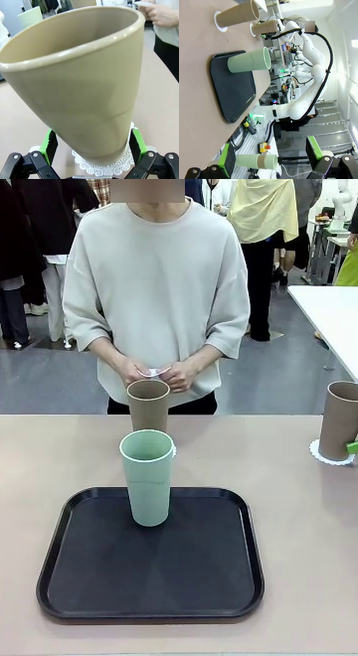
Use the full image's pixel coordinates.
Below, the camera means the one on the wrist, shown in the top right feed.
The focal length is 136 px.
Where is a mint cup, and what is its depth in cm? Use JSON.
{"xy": [250, 61], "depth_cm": 48.6}
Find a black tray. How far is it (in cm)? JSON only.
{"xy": [234, 93], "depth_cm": 54.9}
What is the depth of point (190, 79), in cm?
33.4
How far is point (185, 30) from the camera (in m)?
0.315
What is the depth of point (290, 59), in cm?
246.5
